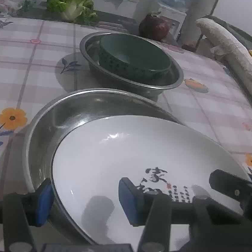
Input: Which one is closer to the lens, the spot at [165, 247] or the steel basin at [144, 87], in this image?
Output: The spot at [165, 247].
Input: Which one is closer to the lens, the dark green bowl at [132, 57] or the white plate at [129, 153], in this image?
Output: The white plate.
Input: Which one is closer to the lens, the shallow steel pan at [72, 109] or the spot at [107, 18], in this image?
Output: The shallow steel pan at [72, 109].
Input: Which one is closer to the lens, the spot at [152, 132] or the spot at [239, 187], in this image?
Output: The spot at [239, 187].
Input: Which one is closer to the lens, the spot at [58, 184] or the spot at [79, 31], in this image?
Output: The spot at [58, 184].
